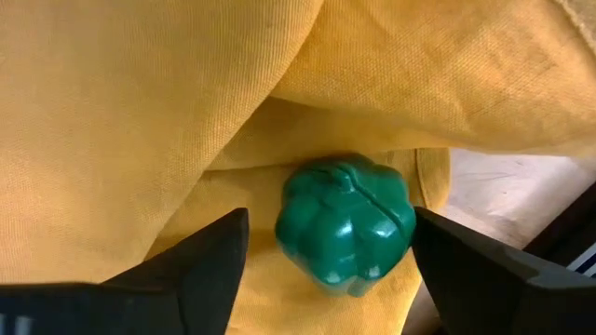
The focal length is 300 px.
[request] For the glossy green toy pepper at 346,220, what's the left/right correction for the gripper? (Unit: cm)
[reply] Right: 0.2 centimeters.
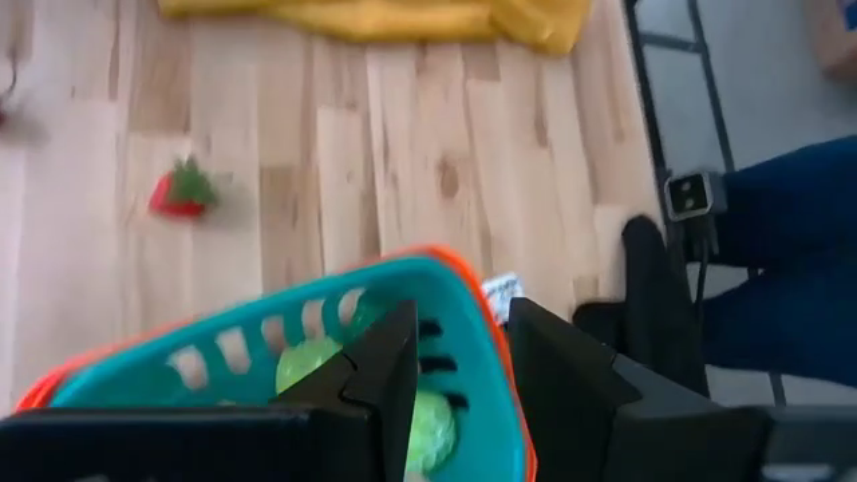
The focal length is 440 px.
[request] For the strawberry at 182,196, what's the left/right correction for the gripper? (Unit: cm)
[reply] Left: 16.6 centimeters.
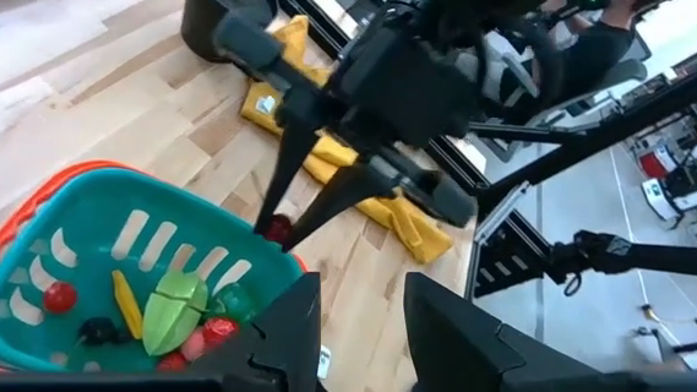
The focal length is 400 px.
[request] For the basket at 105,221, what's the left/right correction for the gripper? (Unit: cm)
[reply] Left: 21.3 centimeters.
